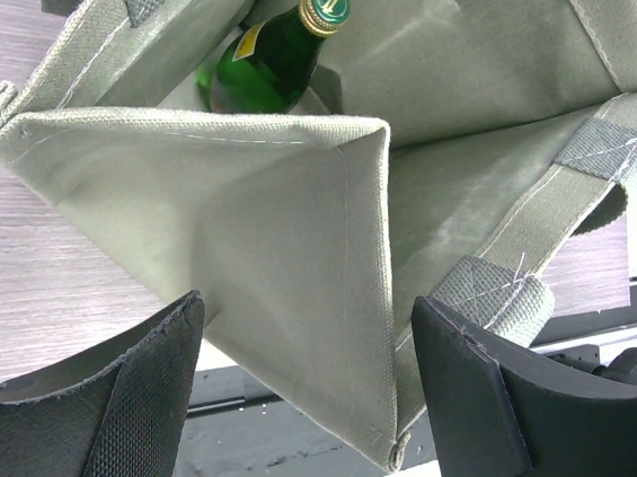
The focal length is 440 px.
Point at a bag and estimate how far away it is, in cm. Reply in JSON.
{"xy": [512, 98], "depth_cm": 27.8}
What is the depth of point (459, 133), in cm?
32.6
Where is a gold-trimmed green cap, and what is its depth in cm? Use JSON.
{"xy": [324, 6], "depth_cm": 24.6}
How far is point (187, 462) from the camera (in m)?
0.385
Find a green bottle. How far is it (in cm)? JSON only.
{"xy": [261, 73], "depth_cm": 30.8}
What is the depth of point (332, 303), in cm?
16.0
